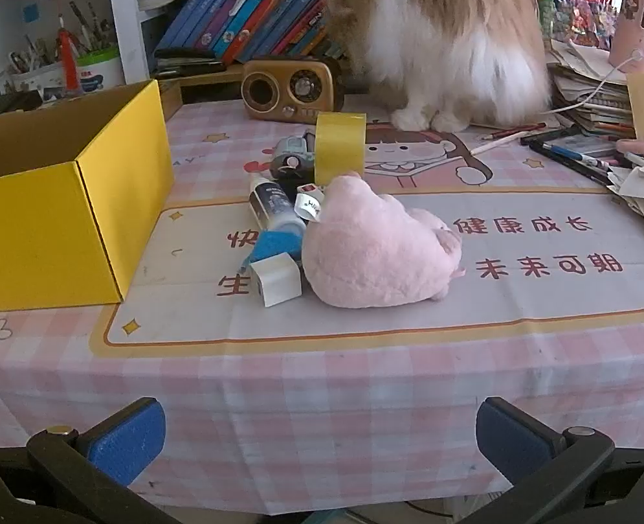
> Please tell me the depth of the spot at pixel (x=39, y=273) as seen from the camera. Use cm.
31.9 cm.
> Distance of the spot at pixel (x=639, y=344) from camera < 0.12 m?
No.
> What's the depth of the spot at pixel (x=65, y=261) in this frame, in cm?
The spot at pixel (x=65, y=261) sits about 31.6 cm away.
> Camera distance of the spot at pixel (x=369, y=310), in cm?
The spot at pixel (x=369, y=310) sits about 32.8 cm away.
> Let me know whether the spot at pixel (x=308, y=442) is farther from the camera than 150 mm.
Yes.
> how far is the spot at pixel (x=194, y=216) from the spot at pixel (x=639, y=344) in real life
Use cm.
roughly 39.2 cm
